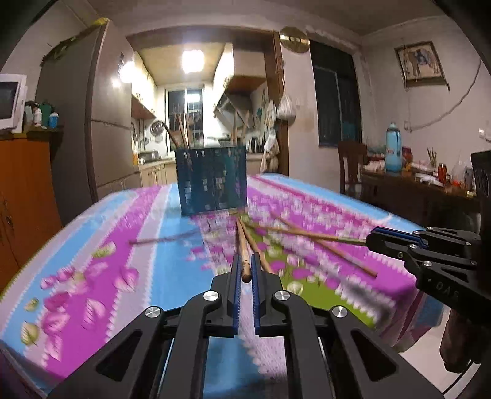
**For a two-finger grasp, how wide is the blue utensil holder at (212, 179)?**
Approx. 14.0 centimetres.

